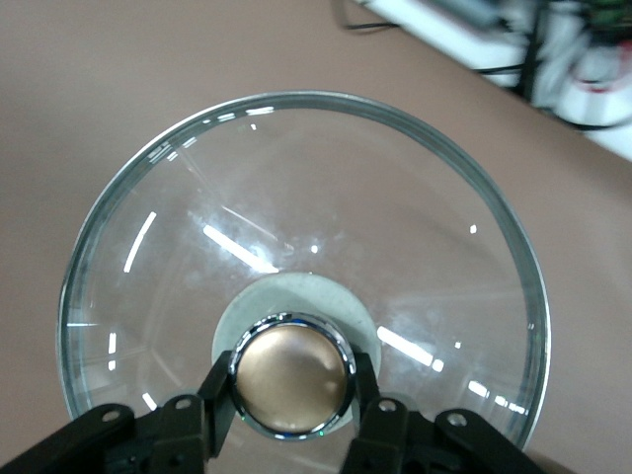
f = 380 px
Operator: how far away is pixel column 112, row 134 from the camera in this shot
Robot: 389mm
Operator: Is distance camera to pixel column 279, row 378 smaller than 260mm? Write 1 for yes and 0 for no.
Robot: 1
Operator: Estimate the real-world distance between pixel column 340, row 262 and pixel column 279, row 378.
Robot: 216mm
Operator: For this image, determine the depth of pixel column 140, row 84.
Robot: 390mm
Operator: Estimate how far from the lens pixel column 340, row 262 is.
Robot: 340mm
